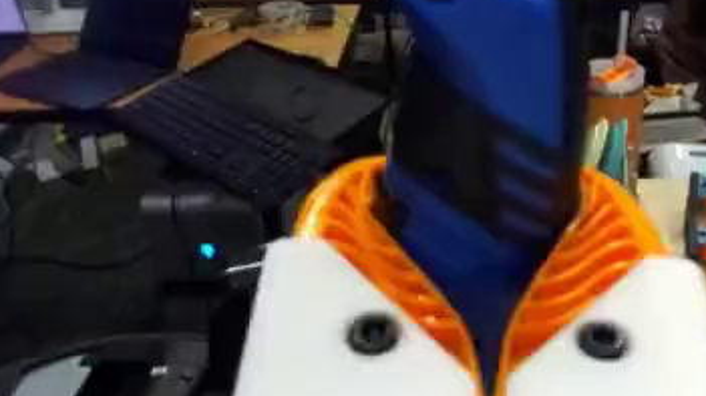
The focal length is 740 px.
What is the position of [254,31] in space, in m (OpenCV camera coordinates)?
(-0.256, -0.445, 1.997)

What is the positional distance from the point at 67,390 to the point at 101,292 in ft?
6.504

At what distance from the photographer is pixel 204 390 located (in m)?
0.414

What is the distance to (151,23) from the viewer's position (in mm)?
1837

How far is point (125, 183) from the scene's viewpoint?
2882 millimetres

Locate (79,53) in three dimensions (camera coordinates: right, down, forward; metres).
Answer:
(-0.664, -0.362, 1.931)

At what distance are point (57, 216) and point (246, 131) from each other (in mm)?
1807

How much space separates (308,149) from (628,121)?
1.455 feet

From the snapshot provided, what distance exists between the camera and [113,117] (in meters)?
1.250

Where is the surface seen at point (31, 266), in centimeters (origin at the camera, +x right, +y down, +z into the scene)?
(-97.0, 20.3, 247.7)

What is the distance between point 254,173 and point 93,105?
72.5 centimetres

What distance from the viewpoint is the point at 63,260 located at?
2.490m

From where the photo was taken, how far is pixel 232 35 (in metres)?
1.974

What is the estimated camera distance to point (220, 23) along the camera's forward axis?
2.076m

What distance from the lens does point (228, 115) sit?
119.8 centimetres

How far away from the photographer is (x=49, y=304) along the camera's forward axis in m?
2.302
